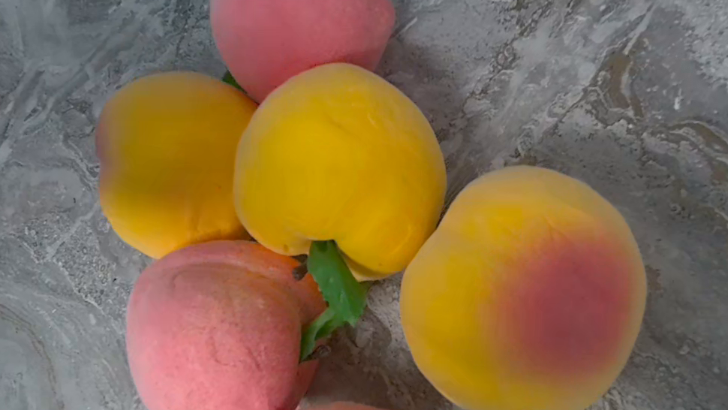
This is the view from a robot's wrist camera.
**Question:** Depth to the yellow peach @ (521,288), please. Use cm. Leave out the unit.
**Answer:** 13.8

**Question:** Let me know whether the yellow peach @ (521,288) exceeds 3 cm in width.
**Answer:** Yep.

